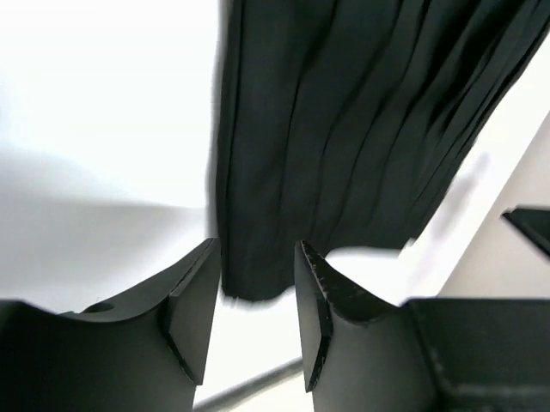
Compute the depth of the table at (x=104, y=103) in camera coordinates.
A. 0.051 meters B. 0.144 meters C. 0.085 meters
B.
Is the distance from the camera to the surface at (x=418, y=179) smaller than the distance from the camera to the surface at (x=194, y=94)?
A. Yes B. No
B.
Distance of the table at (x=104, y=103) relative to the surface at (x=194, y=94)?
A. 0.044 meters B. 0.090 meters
A.
